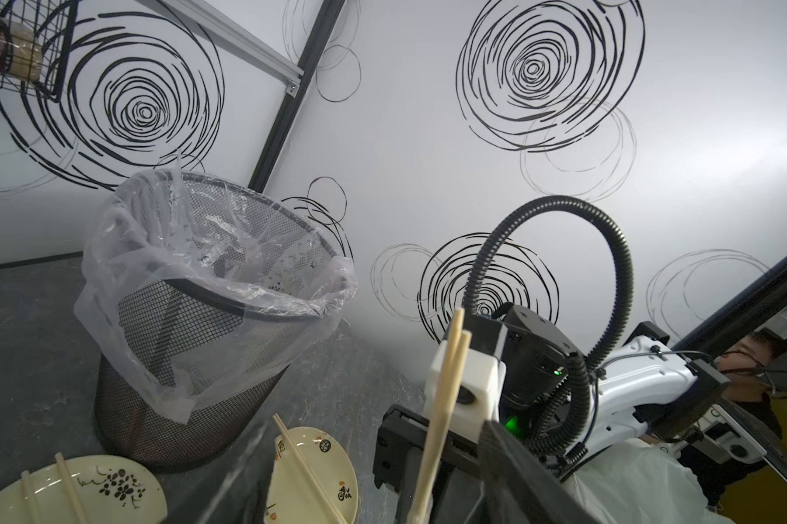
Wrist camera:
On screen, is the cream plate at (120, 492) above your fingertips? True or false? False.
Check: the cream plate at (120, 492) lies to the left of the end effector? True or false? True
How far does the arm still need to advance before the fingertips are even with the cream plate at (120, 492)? Close to 11.2 cm.
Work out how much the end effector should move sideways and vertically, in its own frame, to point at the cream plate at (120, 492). It's 26.9 cm to the left and 25.2 cm down.
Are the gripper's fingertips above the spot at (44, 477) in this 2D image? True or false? True.
